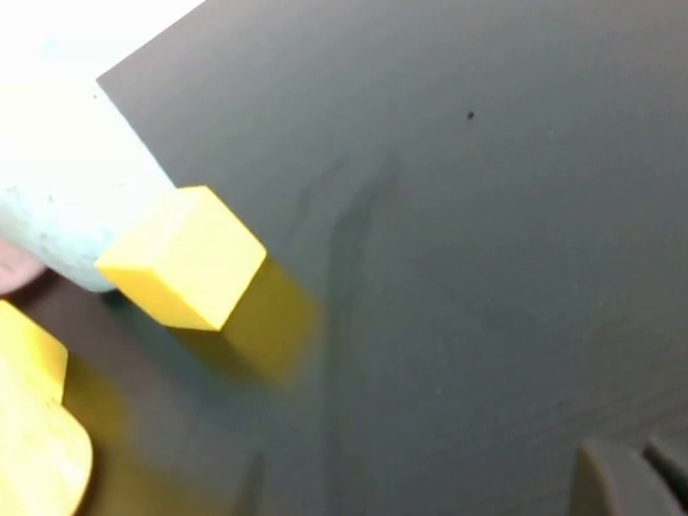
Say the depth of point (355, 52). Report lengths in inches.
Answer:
About 12.2 in.
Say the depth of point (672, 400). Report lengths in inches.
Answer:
About 5.8 in.
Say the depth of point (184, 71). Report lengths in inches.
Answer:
About 16.4 in.
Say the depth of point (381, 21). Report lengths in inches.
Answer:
About 12.4 in.
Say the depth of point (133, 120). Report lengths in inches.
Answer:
About 16.1 in.
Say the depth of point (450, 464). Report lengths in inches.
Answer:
About 6.5 in.
